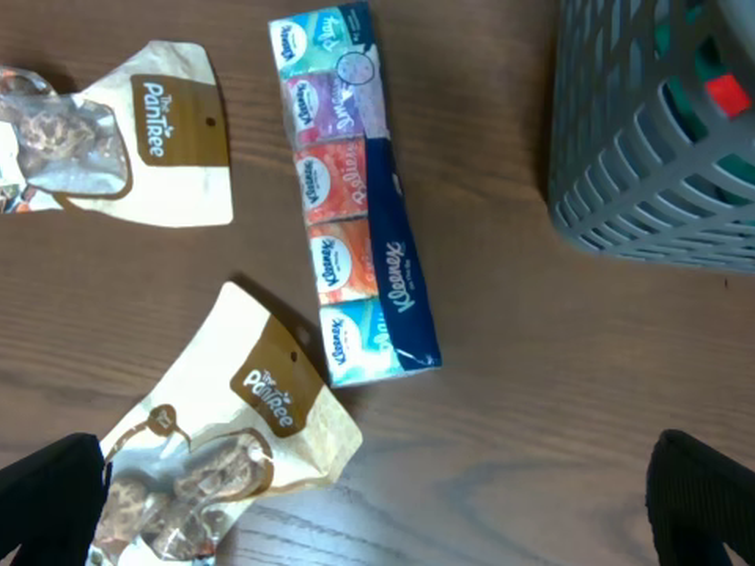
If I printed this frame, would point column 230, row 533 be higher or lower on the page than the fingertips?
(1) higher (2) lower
(2)
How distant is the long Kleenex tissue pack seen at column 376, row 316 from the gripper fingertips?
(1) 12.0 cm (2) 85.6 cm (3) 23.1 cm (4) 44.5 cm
(3)
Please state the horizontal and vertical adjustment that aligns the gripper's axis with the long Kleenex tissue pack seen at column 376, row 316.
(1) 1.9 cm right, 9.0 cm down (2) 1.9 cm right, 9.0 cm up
(1)
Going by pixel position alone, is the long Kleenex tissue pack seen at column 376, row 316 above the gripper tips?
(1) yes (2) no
(1)
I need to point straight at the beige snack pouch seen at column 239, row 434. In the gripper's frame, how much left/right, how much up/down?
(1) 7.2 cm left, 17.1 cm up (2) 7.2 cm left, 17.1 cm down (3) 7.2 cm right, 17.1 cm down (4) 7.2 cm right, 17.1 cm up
(2)
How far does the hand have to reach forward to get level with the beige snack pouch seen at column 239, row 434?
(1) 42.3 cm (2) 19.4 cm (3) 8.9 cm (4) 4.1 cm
(2)
